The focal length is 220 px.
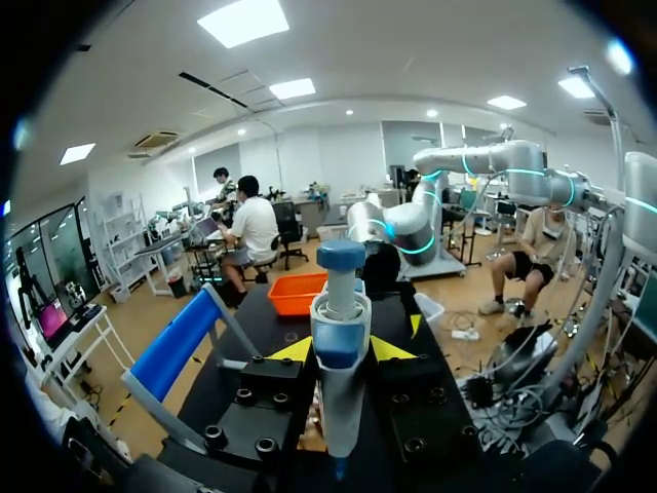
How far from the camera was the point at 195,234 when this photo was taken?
205.4 cm

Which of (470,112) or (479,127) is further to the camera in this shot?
(479,127)

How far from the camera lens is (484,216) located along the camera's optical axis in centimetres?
222.6

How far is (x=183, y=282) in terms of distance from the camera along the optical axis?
246.9 cm

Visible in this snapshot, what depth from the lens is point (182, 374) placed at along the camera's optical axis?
122.8 centimetres

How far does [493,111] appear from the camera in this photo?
115.26 inches

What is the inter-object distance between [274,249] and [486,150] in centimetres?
204.2

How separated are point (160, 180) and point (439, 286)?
630.8cm

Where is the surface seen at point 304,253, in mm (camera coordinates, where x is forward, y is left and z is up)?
(3527, 573, 65)

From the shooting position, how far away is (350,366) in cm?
8.4

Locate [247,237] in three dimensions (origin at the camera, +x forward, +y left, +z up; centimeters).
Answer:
(201.5, 90.3, 19.2)

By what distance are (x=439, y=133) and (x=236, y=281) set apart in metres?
5.768

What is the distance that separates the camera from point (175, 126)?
235.7 cm

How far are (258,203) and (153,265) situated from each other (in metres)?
3.601

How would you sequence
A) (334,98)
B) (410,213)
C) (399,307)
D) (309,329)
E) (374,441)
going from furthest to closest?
(334,98)
(399,307)
(309,329)
(410,213)
(374,441)

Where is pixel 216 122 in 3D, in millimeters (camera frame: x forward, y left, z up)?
(3008, 2300, 2507)

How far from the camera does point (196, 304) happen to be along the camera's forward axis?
365 mm

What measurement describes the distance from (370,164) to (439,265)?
11.489 ft

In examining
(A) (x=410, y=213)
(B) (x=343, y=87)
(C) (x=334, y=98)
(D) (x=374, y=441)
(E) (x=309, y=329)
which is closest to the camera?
(D) (x=374, y=441)

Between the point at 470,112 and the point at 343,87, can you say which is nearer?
the point at 343,87

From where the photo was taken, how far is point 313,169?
4.988 metres

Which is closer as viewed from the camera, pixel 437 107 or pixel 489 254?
pixel 489 254

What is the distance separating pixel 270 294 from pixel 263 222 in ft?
4.814
